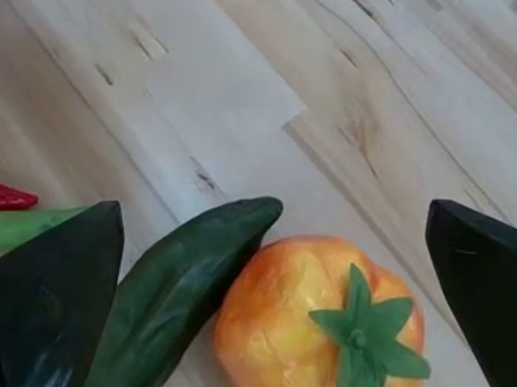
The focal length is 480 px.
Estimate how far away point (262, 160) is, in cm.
25.7
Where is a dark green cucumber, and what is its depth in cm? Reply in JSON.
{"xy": [181, 288], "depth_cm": 19.9}
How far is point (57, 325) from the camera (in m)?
0.076
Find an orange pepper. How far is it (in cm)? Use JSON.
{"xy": [322, 316], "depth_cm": 16.5}
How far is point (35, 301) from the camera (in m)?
0.069
